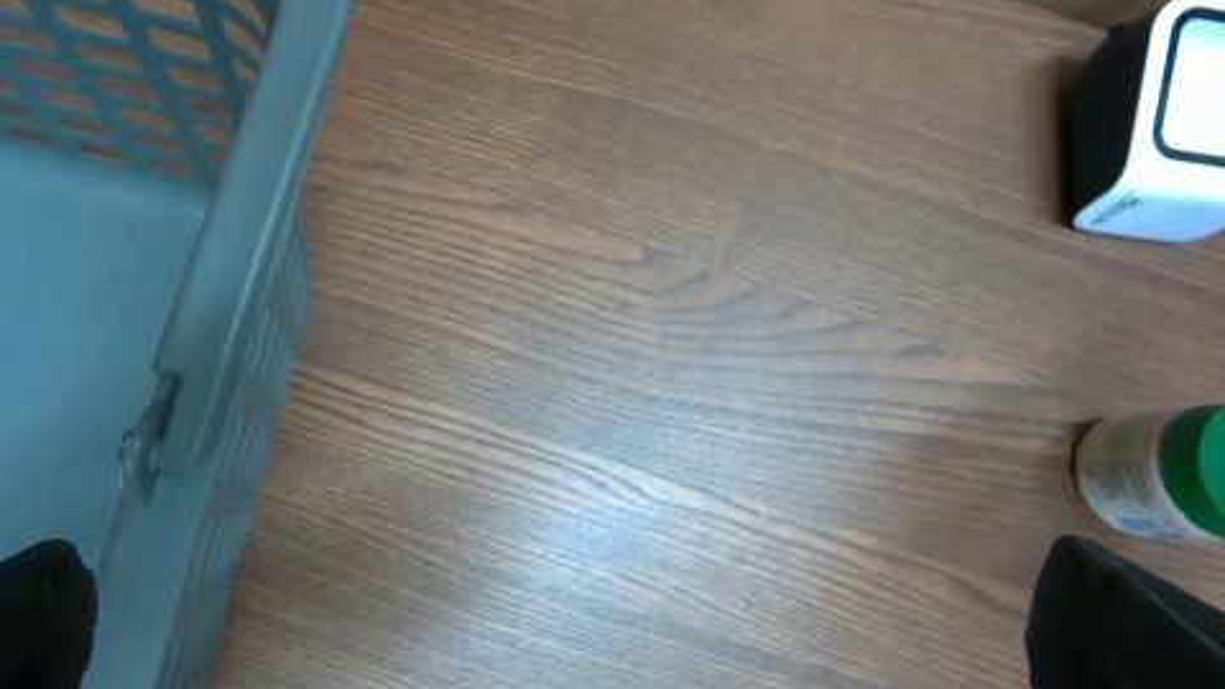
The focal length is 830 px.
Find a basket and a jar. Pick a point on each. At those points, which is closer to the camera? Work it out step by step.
Basket: at (34, 14), depth: about 30.3 cm
Jar: at (1185, 473), depth: about 40.3 cm
Comparison: 30.3 < 40.3
Closer to the camera: basket
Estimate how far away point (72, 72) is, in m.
0.341
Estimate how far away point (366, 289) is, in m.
0.459
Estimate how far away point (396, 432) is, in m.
0.442
